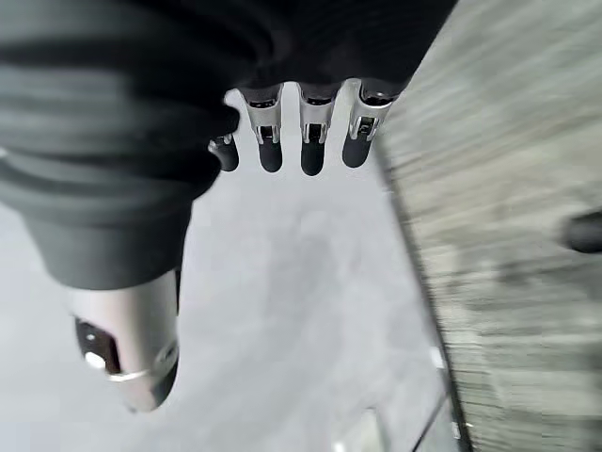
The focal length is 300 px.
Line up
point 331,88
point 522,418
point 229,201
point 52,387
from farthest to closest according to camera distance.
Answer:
point 522,418 → point 229,201 → point 52,387 → point 331,88

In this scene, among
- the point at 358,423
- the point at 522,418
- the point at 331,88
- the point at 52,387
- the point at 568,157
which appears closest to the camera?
the point at 331,88

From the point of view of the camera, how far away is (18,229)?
0.20 metres

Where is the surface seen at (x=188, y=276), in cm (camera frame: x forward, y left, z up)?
(27.6, 9.1, -3.4)

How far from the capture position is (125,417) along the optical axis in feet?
0.71

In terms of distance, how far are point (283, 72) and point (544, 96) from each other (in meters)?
0.66

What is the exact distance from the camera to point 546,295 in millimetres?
553

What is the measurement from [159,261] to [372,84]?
0.09 meters

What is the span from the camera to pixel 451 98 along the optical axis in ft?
1.94

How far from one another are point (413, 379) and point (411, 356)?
0.04m

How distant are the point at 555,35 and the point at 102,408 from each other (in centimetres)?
79.2

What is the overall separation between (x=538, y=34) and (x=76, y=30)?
28.67 inches

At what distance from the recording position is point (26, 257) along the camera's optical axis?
7.75 inches

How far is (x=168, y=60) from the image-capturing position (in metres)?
0.04

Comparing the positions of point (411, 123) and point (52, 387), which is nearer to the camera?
point (52, 387)

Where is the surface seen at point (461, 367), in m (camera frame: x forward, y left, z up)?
(0.661, -0.391, -0.285)

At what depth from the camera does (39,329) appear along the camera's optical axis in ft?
0.64

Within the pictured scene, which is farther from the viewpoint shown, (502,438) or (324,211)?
(502,438)

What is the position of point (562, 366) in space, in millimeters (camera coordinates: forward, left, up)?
(556, -525, -241)

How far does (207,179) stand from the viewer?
0.07m

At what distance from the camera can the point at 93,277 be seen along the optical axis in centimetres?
6.0

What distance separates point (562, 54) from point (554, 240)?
31.6 cm

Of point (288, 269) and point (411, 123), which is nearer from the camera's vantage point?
point (288, 269)
